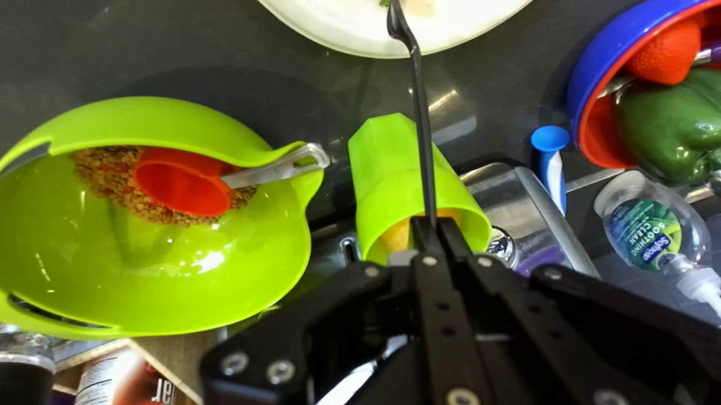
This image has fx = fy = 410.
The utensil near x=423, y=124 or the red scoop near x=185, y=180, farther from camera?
The farther one is the red scoop.

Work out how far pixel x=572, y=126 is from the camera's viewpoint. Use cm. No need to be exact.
About 31 cm from the camera.

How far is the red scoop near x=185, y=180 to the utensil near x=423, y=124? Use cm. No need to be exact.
Estimated: 19 cm.

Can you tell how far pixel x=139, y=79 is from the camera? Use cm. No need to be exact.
Pixel x=139, y=79 sits about 26 cm away.

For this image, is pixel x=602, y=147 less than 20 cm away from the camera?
No.

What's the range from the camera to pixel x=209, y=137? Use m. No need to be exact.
Around 0.21 m.

